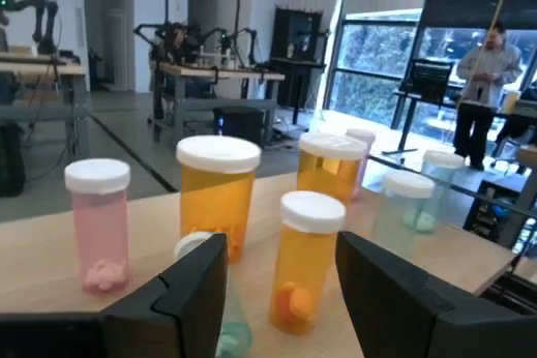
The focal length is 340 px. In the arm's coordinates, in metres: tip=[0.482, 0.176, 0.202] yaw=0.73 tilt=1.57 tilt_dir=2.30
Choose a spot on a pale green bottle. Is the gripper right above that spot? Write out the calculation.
Pale green bottle: pixel (232, 333)
Spot straight below the gripper: below the picture
Gap right in the picture ≈ -0.010 m
Gap up in the picture ≈ 0.022 m
Picture right, in the arm's axes = (cos(yaw), sin(yaw)) = (cos(0.73), sin(0.73)) = (0.745, 0.667)
Picture up, in the arm's axes = (-sin(yaw), cos(yaw)) = (-0.667, 0.745)
Move = gap right * picture right + gap up * picture up = -0.010 * (0.745, 0.667) + 0.022 * (-0.667, 0.745) = (-0.022, 0.010) m
Target = tip + move = (0.482, 0.176) + (-0.022, 0.010) = (0.460, 0.186) m
Distance to move = sqrt((-0.022)^2 + 0.010^2) = 0.024 m
Lined up (within 0.02 m)? 0.024 >= 0.02, so no
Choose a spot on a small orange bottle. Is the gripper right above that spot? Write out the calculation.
Small orange bottle: pixel (304, 263)
Spot straight below the gripper: below the picture
Gap right in the picture ≈ 0.016 m
Gap up in the picture ≈ 0.026 m
Picture right, in the arm's axes = (cos(yaw), sin(yaw)) = (cos(0.73), sin(0.73)) = (0.745, 0.667)
Picture up, in the arm's axes = (-sin(yaw), cos(yaw)) = (-0.667, 0.745)
Move = gap right * picture right + gap up * picture up = 0.016 * (0.745, 0.667) + 0.026 * (-0.667, 0.745) = (-0.005, 0.030) m
Target = tip + move = (0.482, 0.176) + (-0.005, 0.030) = (0.477, 0.206) m
Distance to move = sqrt((-0.005)^2 + 0.030^2) = 0.030 m
Lined up (within 0.02 m)? 0.030 >= 0.02, so no
